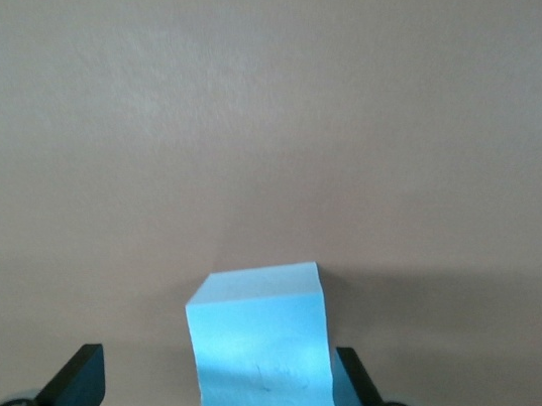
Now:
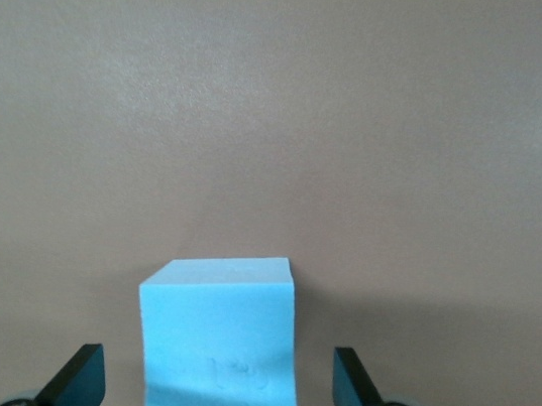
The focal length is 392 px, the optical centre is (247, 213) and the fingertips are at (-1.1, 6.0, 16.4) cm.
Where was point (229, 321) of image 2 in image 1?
[268, 330]
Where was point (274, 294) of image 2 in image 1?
[305, 303]
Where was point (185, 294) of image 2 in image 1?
[227, 311]
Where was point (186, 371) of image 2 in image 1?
[234, 378]
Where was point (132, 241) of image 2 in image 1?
[172, 260]
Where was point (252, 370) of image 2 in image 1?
[293, 371]
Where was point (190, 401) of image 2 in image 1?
[241, 404]
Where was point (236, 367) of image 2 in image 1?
[279, 370]
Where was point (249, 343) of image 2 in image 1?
[288, 348]
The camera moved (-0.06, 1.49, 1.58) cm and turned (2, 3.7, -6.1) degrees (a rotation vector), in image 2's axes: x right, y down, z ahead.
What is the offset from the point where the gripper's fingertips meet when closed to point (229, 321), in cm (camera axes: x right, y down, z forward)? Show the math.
Match in image 1: (268, 330)
Lens distortion: small
Corrected for the turn = (268, 330) rotated by (-2, -3.7, 6.1) degrees = (229, 345)
Shift in y = 345 - 321 = 24 px
Pixels from centre = 345 - 213 = 132 px
Depth = (focal length · move down - pixels from centre · move ahead) / shift = (392 · 1.49 - 132 · 1.58) / 24 = (584.08 - 208.56) / 24 = 375.52 / 24 = 15.6 cm
Right of the camera = (x - centre x) · depth / focal length = (229 - 247) · 15.6 / 392 = -0.7 cm
Down from the camera = (y - centre y) · depth / focal length = (321 - 213) · 15.6 / 392 = 4.3 cm
From the fingertips = (right, down, depth) - fingertips = (-0.7, 4.3, 15.6) - (-1.1, 6.0, 16.4) = (0.4, -1.7, -0.8) cm
Is that point where the fingertips would close? maybe
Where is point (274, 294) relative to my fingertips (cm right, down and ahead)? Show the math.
Match in image 1: (305, 303)
Lens distortion: small
Corrected for the turn = (305, 303) rotated by (-2, -3.7, 6.1) degrees = (269, 321)
Shift in y = 321 - 294 = 27 px
Pixels from centre = 321 - 213 = 108 px
Depth = (focal length · move down - pixels from centre · move ahead) / shift = (392 · 1.49 - 108 · 1.58) / 27 = (584.08 - 170.64) / 27 = 413.44 / 27 = 15.3 cm
Right of the camera = (x - centre x) · depth / focal length = (274 - 247) · 15.3 / 392 = 1.1 cm
Down from the camera = (y - centre y) · depth / focal length = (294 - 213) · 15.3 / 392 = 3.2 cm
From the fingertips = (right, down, depth) - fingertips = (1.1, 3.2, 15.3) - (-1.1, 6.0, 16.4) = (2.2, -2.8, -1.1) cm
Is that point where the fingertips would close? no
